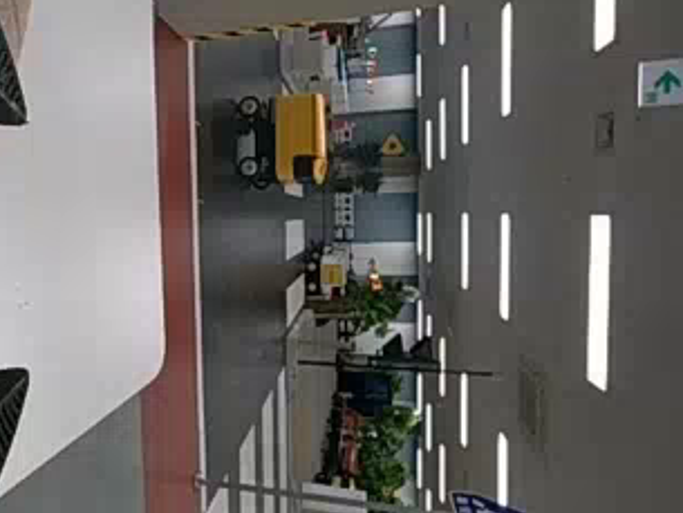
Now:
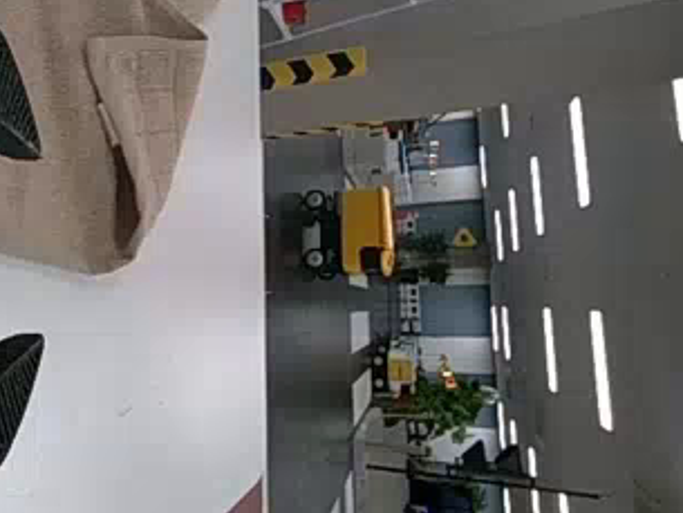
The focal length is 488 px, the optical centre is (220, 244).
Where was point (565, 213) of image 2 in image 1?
[488, 122]
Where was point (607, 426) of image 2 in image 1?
[505, 316]
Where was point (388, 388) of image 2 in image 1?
[320, 291]
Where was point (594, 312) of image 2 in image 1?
[504, 215]
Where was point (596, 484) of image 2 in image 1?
[491, 365]
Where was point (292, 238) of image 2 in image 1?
[226, 147]
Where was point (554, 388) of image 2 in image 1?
[465, 285]
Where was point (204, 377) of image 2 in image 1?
[85, 279]
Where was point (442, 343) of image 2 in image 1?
[372, 249]
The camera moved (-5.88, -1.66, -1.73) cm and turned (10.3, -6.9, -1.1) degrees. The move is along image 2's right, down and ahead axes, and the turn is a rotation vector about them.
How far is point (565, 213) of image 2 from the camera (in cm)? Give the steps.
Same point in image 1: (488, 122)
Lens distortion: small
Without the rotation = (488, 122) rotated by (-10.3, 6.9, 1.1) degrees = (563, 212)
Disparity in x = 563 − 565 = -2 px, too small to triangulate
Depth ≈ 635.1 cm
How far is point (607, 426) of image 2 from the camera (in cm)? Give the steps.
Same point in image 1: (505, 316)
Lens distortion: small
Without the rotation = (505, 316) rotated by (-10.3, 6.9, 1.1) degrees = (604, 427)
Disparity in x = 604 − 607 = -3 px, too small to triangulate
Depth ≈ 512.3 cm
